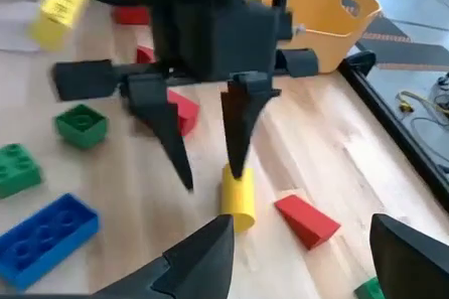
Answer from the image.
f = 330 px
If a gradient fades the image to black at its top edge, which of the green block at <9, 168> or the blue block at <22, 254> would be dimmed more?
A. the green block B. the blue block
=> A
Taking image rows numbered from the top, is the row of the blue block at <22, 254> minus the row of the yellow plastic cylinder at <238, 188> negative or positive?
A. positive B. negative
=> A
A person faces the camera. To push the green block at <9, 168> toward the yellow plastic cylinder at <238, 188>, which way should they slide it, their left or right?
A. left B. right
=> A
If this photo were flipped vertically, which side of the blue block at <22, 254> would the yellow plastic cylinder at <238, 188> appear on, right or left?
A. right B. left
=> A
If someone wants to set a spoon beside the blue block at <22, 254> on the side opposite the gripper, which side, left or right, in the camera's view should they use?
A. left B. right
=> A
